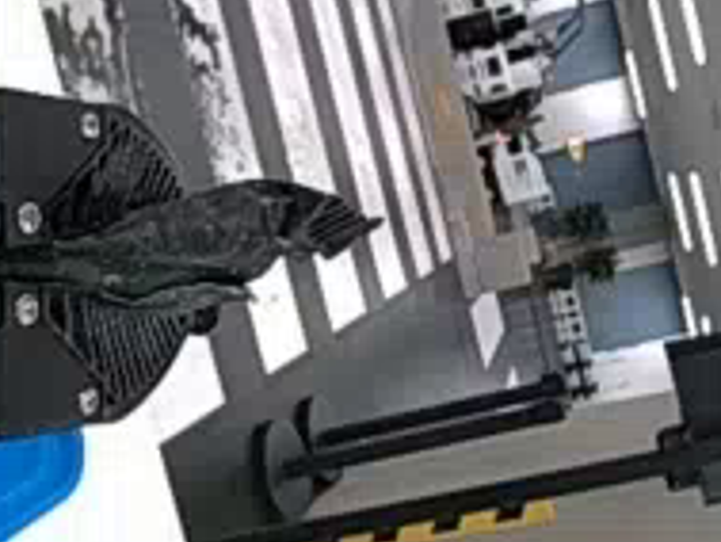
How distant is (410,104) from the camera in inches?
236.34

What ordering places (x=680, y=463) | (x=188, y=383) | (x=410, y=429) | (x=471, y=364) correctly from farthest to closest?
(x=471, y=364) → (x=410, y=429) → (x=188, y=383) → (x=680, y=463)

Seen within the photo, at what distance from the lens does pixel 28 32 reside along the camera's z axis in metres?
0.54

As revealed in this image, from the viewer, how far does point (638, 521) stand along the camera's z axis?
223.0 centimetres

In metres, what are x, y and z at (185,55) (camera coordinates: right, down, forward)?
(-0.525, -0.656, 2.571)

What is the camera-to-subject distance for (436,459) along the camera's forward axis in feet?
9.07

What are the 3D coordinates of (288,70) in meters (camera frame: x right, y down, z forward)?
(-0.290, -0.827, 3.446)

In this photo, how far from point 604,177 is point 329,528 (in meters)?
10.57

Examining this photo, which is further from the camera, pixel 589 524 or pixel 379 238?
pixel 379 238

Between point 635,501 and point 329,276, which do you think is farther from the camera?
point 329,276

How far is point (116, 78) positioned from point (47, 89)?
1720 mm

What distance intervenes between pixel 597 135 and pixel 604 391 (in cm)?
360.5

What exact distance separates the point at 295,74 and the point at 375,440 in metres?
1.74

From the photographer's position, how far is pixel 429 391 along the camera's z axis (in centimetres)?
461.3

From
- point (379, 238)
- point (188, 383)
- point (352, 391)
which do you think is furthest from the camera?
point (379, 238)

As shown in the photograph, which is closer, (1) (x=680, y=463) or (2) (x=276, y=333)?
(1) (x=680, y=463)

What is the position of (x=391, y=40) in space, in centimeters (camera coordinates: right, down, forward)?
(23.0, -166.2, 593.1)

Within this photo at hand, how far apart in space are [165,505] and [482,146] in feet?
28.63

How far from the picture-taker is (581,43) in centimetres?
1125.9

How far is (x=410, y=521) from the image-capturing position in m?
1.62

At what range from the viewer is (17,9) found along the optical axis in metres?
0.54

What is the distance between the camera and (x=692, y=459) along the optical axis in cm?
145.9

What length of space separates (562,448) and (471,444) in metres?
0.36
